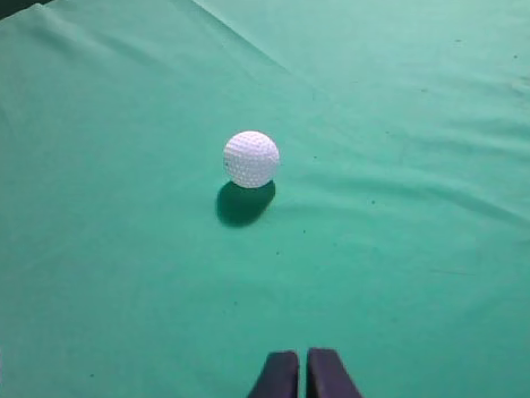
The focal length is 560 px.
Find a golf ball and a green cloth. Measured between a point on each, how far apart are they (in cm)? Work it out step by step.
Golf ball: at (250, 151), depth ≈ 37.5 cm
Green cloth: at (454, 236), depth ≈ 35.7 cm
Gap across the image ≈ 14.4 cm
Depth gap = 37.5 − 35.7 = 1.8 cm
Straight-line distance = √(gap across the image² + depth gap²) = √(14.4² + 1.8²) = 14.5 cm
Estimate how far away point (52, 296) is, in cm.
35.8
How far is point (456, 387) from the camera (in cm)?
29.4
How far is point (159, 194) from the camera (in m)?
0.409
